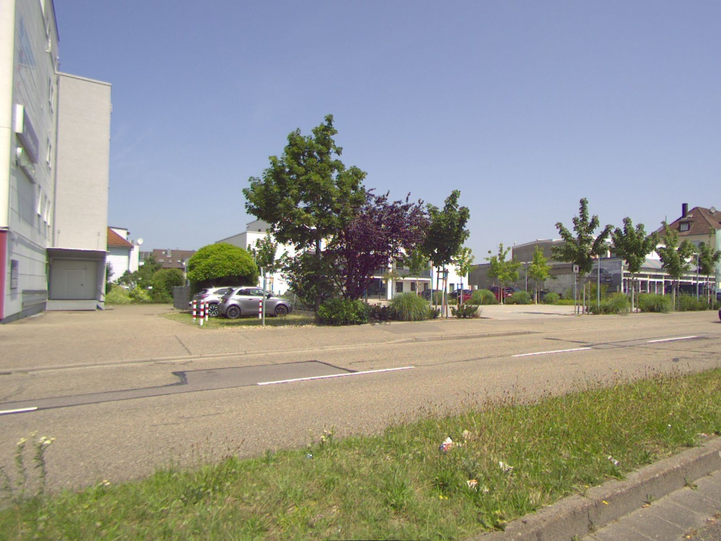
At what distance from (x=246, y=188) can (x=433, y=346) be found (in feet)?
29.4

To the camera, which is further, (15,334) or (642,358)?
(15,334)

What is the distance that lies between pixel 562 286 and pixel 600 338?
39310mm

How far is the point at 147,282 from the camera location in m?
52.5

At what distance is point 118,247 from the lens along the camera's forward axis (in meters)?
55.7

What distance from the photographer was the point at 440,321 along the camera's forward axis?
55.3 feet

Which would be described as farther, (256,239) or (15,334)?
(256,239)

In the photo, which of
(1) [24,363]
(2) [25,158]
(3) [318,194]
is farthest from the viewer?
(2) [25,158]

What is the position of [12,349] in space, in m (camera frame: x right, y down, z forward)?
(-7.55, 1.65, 9.91)

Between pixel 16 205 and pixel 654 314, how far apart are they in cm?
3109

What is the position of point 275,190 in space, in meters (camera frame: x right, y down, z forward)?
(-2.84, -2.57, 14.94)

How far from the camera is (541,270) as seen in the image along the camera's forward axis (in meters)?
42.6

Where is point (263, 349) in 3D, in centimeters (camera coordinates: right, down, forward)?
(-232, 184, 1081)

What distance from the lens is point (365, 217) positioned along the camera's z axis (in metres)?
14.2

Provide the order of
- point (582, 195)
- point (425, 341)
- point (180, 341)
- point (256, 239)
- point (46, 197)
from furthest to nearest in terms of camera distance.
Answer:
1. point (256, 239)
2. point (46, 197)
3. point (582, 195)
4. point (425, 341)
5. point (180, 341)

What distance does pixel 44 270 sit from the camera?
91.0 feet

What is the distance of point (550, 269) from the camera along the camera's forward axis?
2031 inches

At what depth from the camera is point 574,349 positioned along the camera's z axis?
35.6 feet

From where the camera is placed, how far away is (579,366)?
8406mm

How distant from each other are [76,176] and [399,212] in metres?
25.0

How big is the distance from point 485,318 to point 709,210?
71.1m

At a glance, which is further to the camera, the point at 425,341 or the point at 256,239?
the point at 256,239

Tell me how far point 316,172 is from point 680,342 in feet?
39.5
